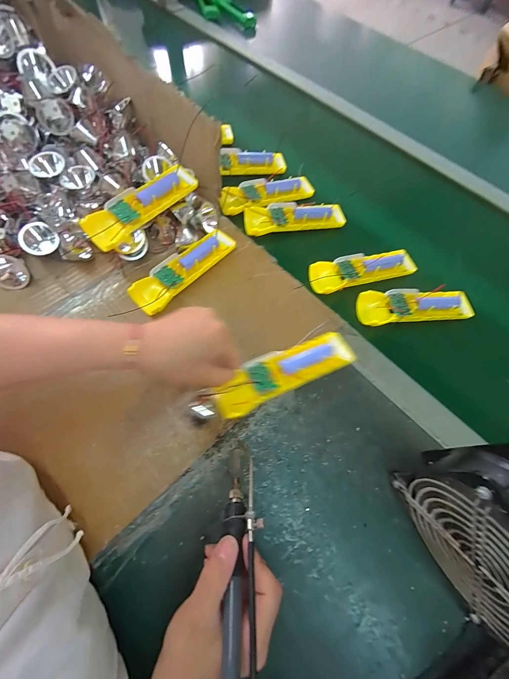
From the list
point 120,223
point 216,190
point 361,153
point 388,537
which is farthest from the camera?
point 361,153

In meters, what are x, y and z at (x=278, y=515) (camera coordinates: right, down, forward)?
(0.026, 0.185, 0.300)

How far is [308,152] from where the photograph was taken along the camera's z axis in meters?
0.64

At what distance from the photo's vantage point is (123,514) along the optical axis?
0.29m

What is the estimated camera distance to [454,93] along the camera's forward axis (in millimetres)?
659

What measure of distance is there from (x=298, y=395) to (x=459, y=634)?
0.835 feet

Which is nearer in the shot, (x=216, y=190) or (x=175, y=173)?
(x=175, y=173)

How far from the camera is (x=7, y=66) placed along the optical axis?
14.28 inches

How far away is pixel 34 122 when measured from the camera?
382 mm

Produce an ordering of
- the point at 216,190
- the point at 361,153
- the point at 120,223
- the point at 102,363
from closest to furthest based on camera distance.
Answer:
the point at 102,363
the point at 120,223
the point at 216,190
the point at 361,153

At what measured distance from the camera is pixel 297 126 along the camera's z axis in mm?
639

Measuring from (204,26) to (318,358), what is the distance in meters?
0.88

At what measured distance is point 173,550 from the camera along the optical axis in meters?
0.28

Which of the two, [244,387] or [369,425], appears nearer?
[244,387]

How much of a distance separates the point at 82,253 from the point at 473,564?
0.52m

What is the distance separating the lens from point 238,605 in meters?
0.21

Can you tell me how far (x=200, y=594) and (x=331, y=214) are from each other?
18.83 inches

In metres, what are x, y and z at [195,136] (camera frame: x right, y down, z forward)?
(-0.076, -0.260, 0.366)

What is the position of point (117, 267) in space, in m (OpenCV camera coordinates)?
(-0.190, -0.101, 0.397)

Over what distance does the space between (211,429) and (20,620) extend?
0.628ft

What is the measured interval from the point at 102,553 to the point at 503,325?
0.56 metres

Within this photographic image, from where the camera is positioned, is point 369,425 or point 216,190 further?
point 216,190

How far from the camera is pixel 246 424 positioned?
0.34m
